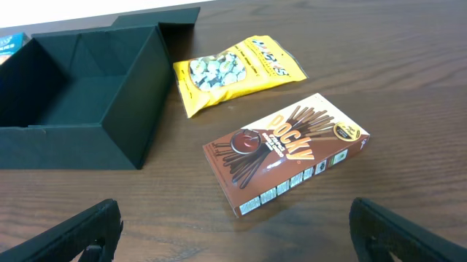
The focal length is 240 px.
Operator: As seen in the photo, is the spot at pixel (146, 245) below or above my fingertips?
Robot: below
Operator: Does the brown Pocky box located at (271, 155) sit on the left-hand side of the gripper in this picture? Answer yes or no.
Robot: no
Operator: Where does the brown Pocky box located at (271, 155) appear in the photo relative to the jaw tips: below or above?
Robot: above
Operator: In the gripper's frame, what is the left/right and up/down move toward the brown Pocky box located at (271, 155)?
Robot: right by 3.8 centimeters; down by 4.5 centimeters
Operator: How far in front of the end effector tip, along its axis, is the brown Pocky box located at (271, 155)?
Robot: about 12.4 centimeters
